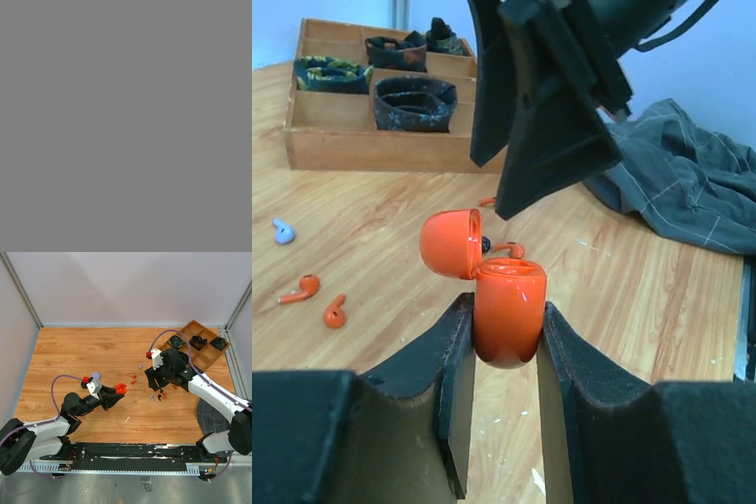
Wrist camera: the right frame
* **real distance the dark cloth near <692, 184> to the orange charging case near <508, 300> (meters):** 0.470
* **the dark cloth near <692, 184> depth value (meters):** 0.505
* **estimated depth of the wooden compartment tray near <357, 150> (meters):** 0.448
* **front-most of point <342, 210>, the orange charging case near <508, 300>:** orange charging case near <508, 300>
